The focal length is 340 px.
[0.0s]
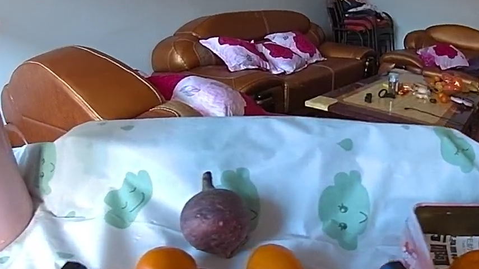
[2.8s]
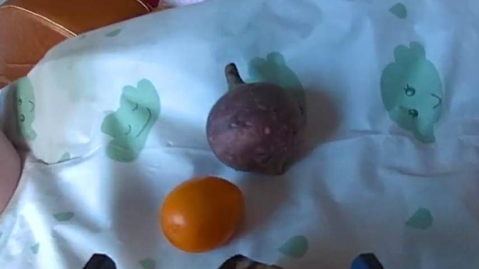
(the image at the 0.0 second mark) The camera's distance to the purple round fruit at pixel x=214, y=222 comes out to 232 mm.
